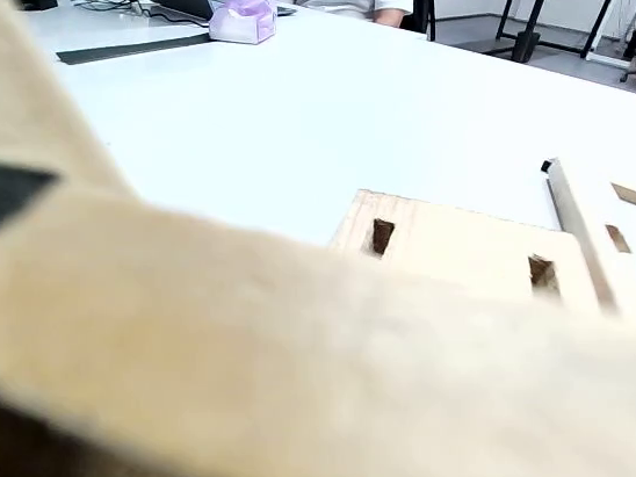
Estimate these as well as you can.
Estimate the camera's range to pixel (457, 95). No need to be exact.
47 cm

distance from pixel (135, 166) to pixel (173, 12)? No need to be exact.
77 cm

If I'm looking through this camera, how far away is pixel (501, 192)? No need to be exact.
29 cm

Tell me how far into the scene pixel (158, 96) sits, measured from the camera. No need to be exact.
42 cm

